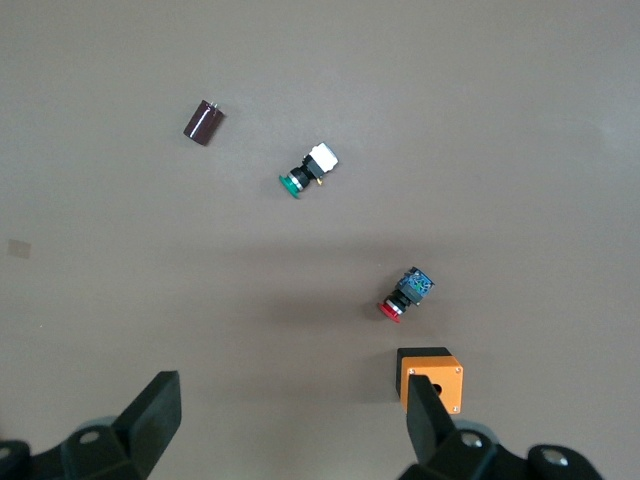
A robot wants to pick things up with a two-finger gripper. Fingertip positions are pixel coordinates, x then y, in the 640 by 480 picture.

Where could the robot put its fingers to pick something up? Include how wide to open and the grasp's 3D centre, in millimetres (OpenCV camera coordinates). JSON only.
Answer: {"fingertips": [[379, 281], [424, 311]], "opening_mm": 82, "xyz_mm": [115, 80, 560]}

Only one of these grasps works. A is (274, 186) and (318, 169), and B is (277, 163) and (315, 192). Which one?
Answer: B

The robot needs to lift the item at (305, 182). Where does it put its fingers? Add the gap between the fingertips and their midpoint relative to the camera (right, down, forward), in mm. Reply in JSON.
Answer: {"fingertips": [[295, 155], [324, 189]], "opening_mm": 60, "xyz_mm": [-17, -94, 528]}

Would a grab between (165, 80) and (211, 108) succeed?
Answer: No

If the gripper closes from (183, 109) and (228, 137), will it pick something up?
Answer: Yes

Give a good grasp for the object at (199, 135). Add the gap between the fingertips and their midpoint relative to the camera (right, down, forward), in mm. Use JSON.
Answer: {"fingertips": [[189, 113], [222, 134]], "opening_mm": 51, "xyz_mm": [-156, -156, 515]}

